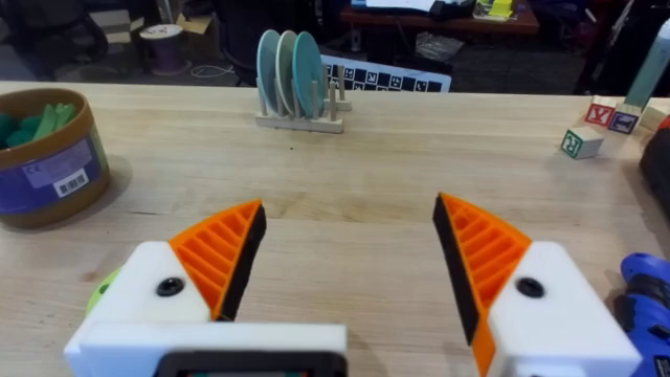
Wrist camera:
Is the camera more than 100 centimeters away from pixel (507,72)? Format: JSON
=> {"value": true}
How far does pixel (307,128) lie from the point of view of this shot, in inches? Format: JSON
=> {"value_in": 21.4}
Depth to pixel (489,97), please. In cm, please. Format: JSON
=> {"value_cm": 62.2}
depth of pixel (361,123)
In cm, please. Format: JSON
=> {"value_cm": 56.3}
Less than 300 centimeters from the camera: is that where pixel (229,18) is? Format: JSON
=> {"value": true}
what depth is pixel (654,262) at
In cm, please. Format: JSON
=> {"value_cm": 31.7}
